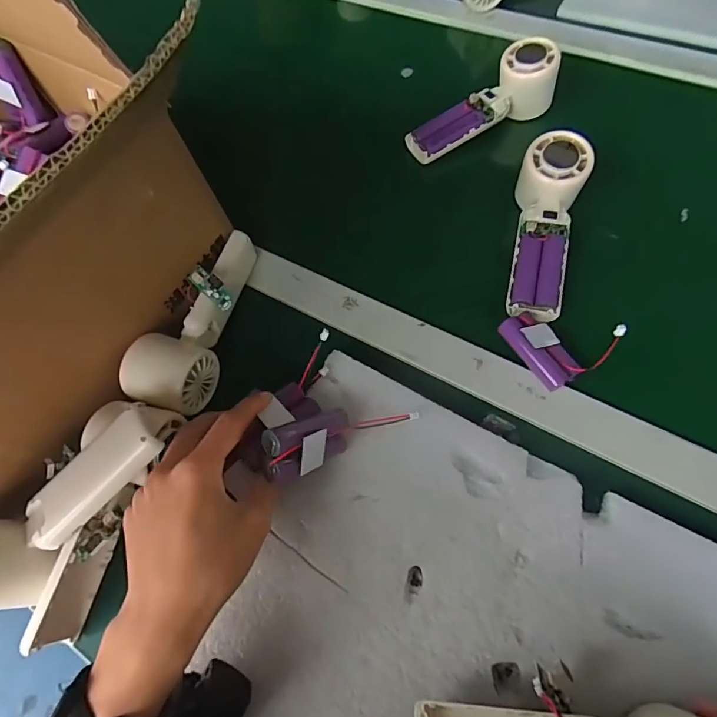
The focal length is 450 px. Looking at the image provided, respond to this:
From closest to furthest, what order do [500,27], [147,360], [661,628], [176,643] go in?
[176,643] < [661,628] < [147,360] < [500,27]

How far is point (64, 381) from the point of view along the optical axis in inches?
12.50

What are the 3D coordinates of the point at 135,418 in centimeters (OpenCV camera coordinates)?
(-14.5, 3.9, 29.2)

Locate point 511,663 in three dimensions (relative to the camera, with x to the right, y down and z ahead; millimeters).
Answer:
(95, 188, 277)

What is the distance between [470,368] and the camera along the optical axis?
368 millimetres

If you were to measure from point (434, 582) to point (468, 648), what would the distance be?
0.04 m

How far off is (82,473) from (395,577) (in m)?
0.22

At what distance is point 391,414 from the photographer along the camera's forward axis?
1.118ft

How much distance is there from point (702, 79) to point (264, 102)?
48.0cm

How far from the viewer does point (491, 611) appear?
0.945 ft

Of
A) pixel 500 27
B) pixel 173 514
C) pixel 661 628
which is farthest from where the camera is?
pixel 500 27

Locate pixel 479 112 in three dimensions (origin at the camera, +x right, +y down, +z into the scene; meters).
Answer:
(0.123, -0.251, 0.458)

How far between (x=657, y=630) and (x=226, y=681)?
26.4cm

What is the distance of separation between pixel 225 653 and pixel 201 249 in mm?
300

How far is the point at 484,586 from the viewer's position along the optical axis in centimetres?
29.4

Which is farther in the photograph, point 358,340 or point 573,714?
point 358,340

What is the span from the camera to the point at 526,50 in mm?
448

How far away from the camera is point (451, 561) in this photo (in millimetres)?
302

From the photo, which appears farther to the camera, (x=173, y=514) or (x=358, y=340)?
(x=358, y=340)

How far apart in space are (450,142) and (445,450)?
12.53 inches

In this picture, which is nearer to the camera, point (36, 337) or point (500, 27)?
point (36, 337)

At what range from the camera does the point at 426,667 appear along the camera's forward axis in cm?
27.9

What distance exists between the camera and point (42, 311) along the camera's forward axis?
11.00 inches
